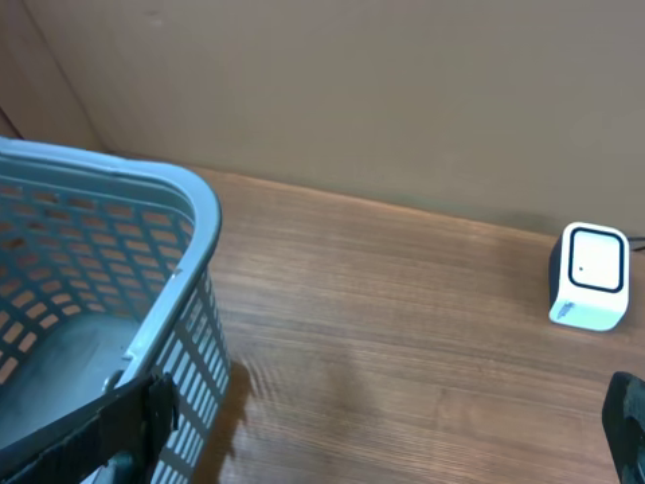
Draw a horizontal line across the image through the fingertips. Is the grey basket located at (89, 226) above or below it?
The grey basket located at (89, 226) appears above the fingertips in the image.
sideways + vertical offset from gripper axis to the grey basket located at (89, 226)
It's 27.9 cm to the left and 9.2 cm down.
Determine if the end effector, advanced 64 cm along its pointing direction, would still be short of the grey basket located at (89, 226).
No.
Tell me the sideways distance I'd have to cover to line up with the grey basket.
Roughly 27.9 cm to the left.
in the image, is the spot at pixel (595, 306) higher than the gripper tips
Yes.
